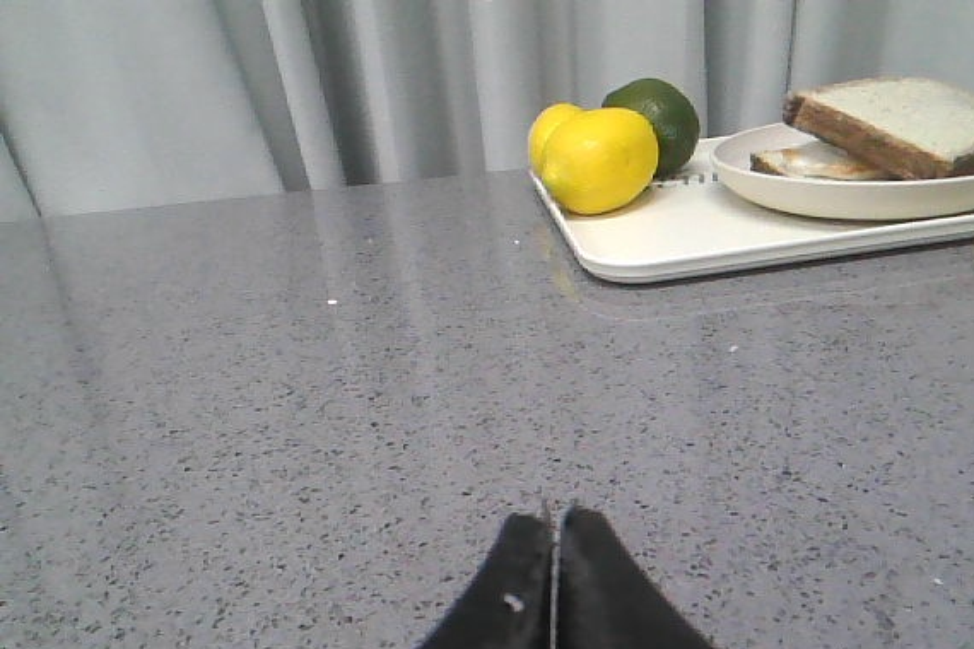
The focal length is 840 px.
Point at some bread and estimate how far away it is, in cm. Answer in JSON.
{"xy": [913, 127], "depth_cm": 47.0}
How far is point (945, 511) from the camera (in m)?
0.238
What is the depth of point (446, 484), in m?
0.274
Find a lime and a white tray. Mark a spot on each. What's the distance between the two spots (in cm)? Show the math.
Lime: pixel (655, 98), depth ~ 57.7 cm
White tray: pixel (689, 226), depth ~ 50.0 cm
Gap across the image ~ 10.2 cm
Depth gap = 57.7 - 50.0 = 7.7 cm
Straight-line distance = sqrt(gap across the image**2 + depth gap**2) = sqrt(10.2**2 + 7.7**2) = 12.8 cm
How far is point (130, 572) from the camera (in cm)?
24.7
